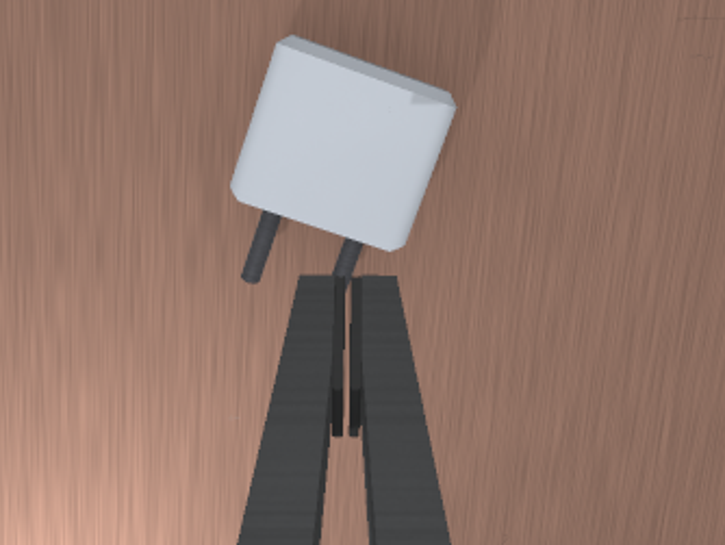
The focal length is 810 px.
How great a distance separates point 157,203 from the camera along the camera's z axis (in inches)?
7.28

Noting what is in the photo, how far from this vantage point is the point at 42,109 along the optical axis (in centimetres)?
17.8

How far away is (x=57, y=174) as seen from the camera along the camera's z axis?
182mm

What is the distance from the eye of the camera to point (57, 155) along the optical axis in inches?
7.13

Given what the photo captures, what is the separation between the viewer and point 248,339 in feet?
0.640

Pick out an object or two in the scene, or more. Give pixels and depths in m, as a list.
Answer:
- plug [337,150]: 0.166 m

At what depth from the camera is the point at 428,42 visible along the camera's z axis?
0.175 meters

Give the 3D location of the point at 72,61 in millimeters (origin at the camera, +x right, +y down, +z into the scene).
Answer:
(-63, -46, 175)

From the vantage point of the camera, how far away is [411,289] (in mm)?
192

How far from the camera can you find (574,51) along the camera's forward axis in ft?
0.579
